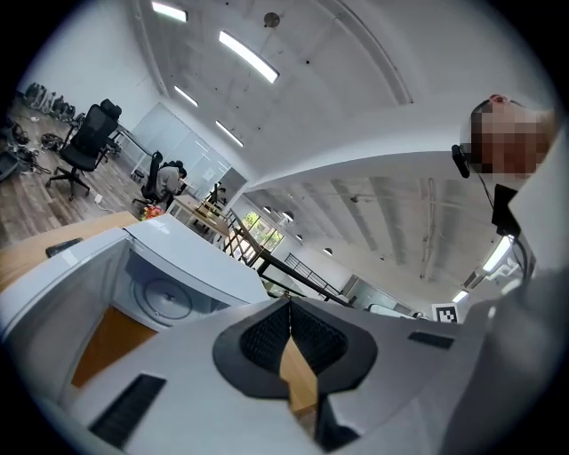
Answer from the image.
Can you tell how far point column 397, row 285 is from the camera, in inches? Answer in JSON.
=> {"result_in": 174.8}
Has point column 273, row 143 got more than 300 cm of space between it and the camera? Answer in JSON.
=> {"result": true}
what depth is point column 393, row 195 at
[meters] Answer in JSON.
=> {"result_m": 2.490}
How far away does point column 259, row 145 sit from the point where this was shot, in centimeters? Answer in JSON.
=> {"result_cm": 438.5}
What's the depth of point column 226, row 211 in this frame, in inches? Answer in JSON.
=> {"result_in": 195.8}
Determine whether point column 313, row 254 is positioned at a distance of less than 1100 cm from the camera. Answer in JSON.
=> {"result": true}
